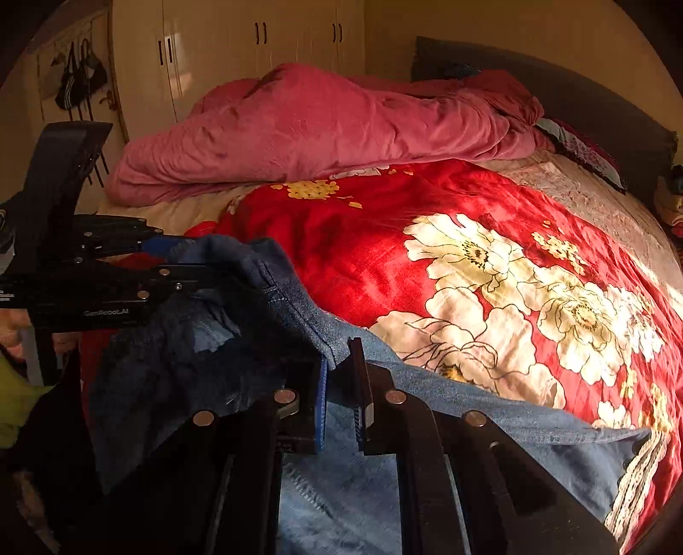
> What's the camera depth reading for the spot at <340, 485>? Tell me briefly.
Roughly 0.111 meters from the viewpoint.
> What's the camera depth reading for the spot at <515, 100>? Tell me briefly.
Roughly 0.825 meters from the viewpoint.
> What's the camera depth reading for the spot at <194, 461>? Tell me briefly.
Roughly 0.048 meters from the viewpoint.
> What's the camera depth reading for the spot at <142, 406>? Tell me briefly.
Roughly 0.139 meters from the viewpoint.
